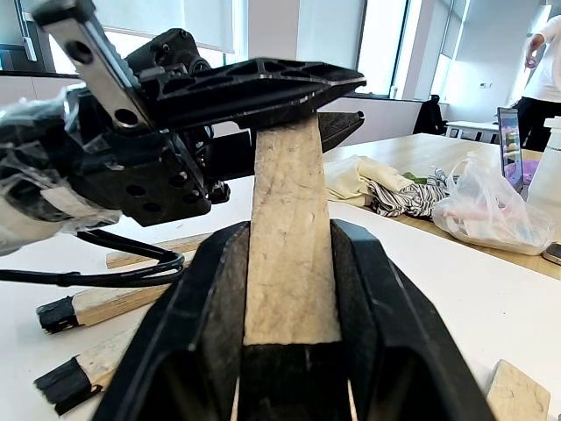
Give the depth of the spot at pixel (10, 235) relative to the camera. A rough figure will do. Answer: 6 in
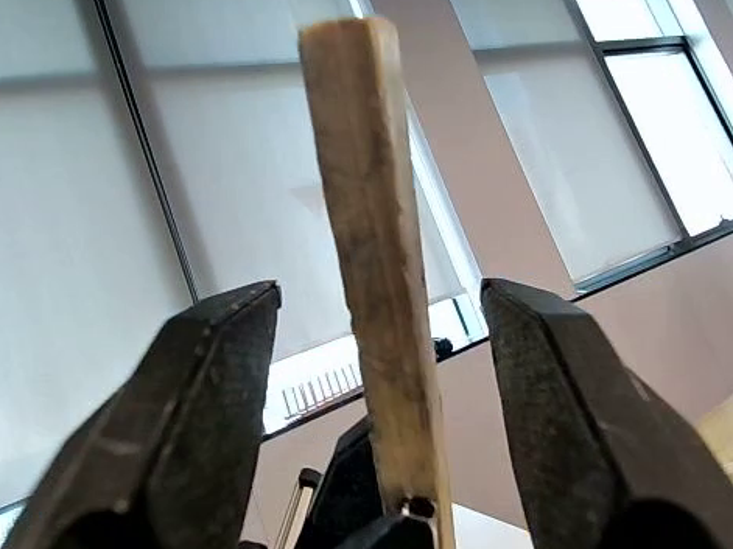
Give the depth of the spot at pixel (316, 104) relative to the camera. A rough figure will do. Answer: 3 in
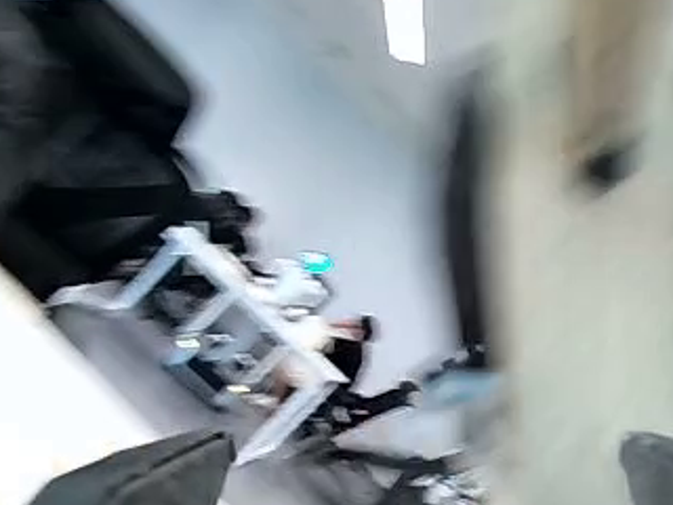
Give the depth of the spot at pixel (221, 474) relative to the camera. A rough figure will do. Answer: 4 in
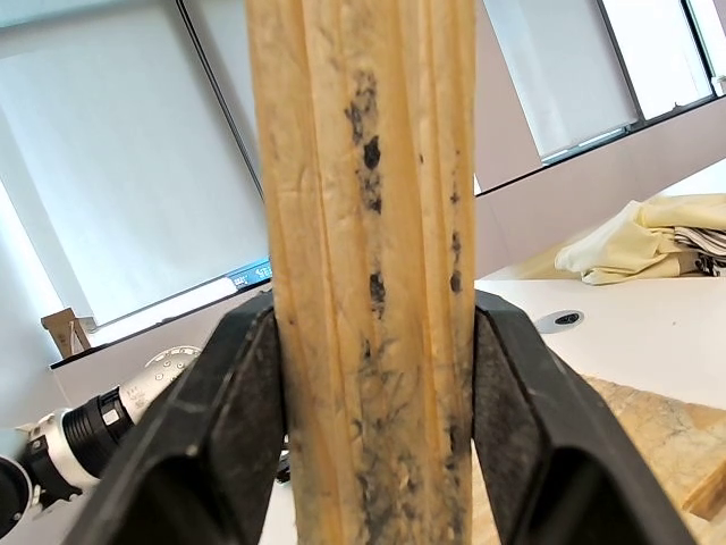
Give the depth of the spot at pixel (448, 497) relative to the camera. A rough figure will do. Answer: 3 in
